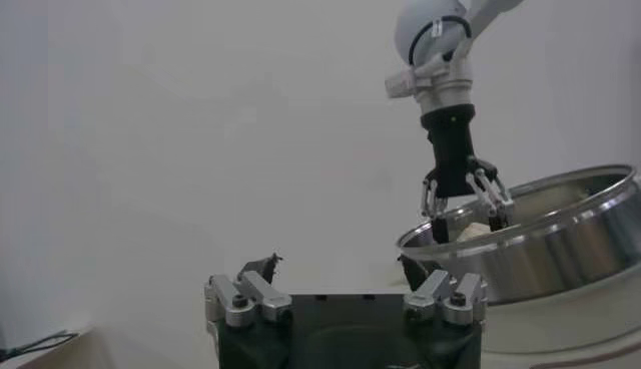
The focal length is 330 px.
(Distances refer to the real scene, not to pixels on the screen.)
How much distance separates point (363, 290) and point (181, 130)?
527 mm

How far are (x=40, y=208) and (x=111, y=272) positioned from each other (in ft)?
0.66

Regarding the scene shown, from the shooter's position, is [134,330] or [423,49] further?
[134,330]

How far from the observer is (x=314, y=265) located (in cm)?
72.4

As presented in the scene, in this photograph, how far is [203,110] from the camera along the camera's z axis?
0.72 meters

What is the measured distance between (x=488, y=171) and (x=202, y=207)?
56.2cm

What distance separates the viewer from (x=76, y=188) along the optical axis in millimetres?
692

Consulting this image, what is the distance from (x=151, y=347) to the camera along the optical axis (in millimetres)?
691

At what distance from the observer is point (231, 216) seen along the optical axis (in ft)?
2.35

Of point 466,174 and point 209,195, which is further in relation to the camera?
point 209,195

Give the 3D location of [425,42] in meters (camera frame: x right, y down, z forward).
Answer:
(0.123, -0.171, 0.393)

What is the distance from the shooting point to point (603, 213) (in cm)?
29.8

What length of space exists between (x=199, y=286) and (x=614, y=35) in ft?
3.73

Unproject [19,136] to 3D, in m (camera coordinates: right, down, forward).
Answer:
(-0.638, -0.103, 0.687)

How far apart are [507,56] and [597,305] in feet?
2.17

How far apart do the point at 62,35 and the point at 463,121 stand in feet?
2.69

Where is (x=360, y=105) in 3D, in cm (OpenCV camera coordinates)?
(8.6, -18.2, 75.1)

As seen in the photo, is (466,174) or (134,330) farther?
(134,330)

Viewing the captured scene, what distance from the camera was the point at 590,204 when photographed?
0.985 ft

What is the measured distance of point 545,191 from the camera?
19.74 inches

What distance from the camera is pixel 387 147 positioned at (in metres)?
0.75
